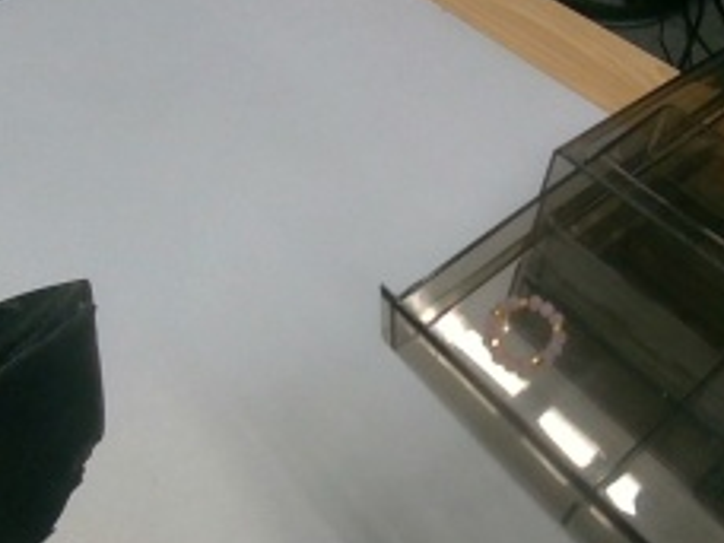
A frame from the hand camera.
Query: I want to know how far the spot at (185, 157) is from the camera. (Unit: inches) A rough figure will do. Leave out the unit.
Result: 15
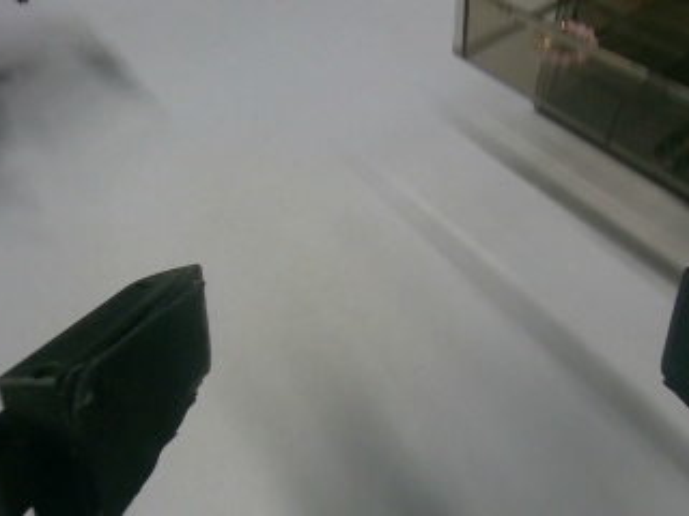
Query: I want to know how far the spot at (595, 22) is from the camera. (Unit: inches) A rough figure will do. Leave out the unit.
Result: 8
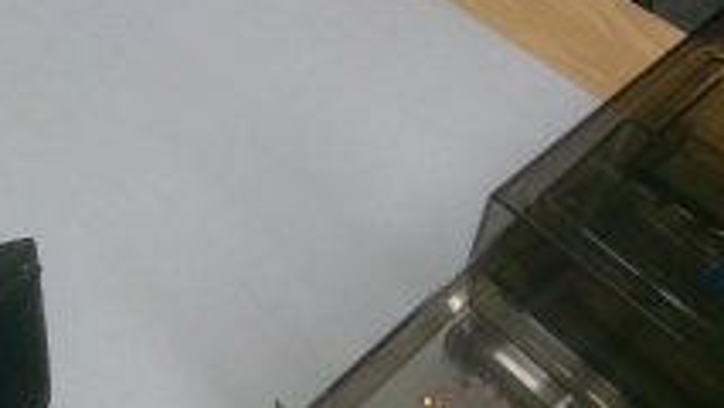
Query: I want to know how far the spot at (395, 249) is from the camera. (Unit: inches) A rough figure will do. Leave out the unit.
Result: 12
